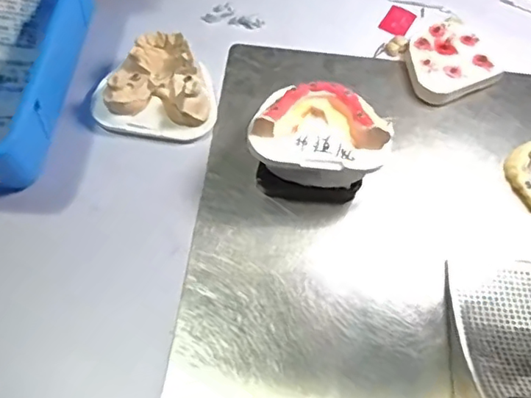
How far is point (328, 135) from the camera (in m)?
0.32
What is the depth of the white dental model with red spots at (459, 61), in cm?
40.7
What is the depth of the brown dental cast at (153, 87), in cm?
37.1
